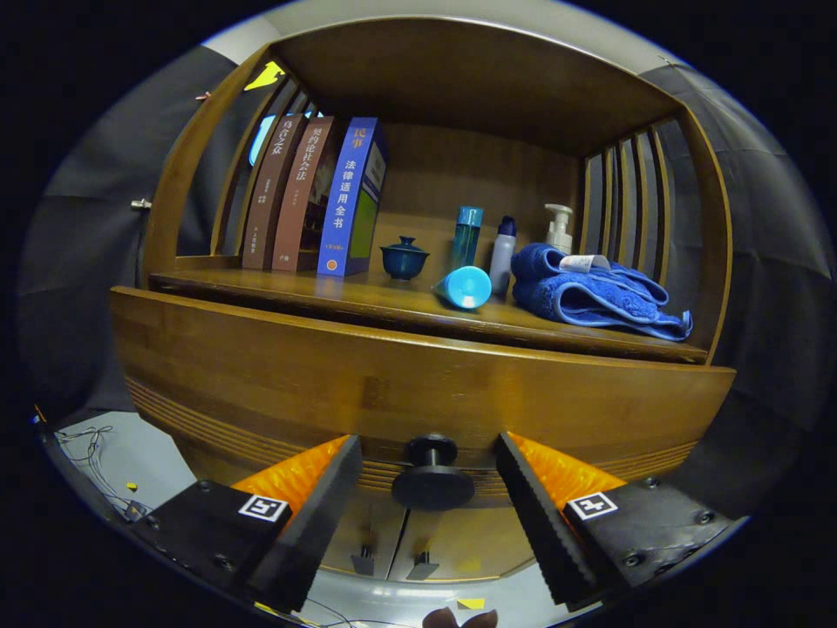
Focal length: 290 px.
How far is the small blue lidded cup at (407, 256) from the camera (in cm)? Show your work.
Actual size ≈ 6.3 cm
Edge pixels: (384, 269), (422, 249)
Size in pixels = √((422 − 384)² + (269 − 249)²) = 43 px
Depth = focal length × actual size ÷ size in pixels = 290 × 6.3 ÷ 43 = 42.5 cm
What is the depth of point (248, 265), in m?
0.305
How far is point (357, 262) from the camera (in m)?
0.408
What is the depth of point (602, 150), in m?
0.370
